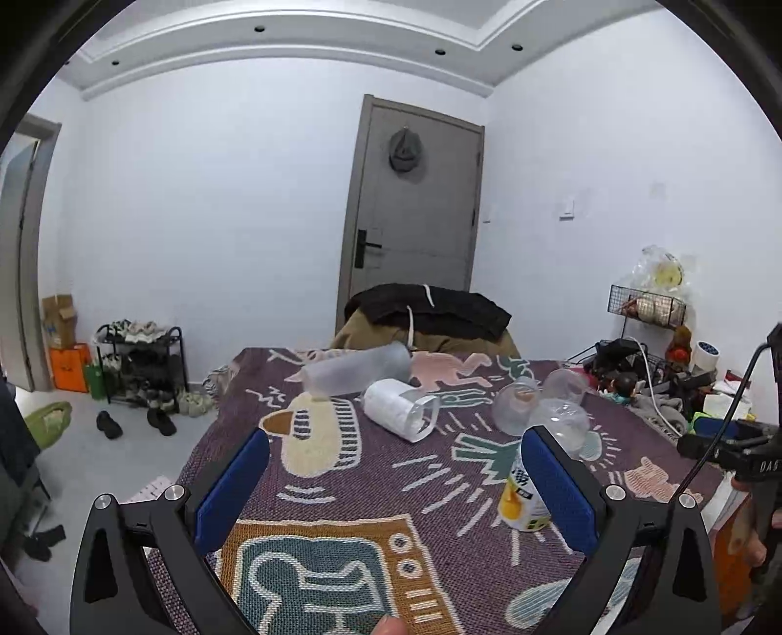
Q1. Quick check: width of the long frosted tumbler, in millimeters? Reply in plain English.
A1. A grasp on the long frosted tumbler requires a jaw opening of about 70 millimetres.

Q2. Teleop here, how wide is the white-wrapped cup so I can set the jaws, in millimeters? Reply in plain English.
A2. Side to side, the width of the white-wrapped cup is about 70 millimetres.

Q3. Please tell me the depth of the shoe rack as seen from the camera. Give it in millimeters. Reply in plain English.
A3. Along the camera's viewing axis, the shoe rack is 1340 millimetres out.

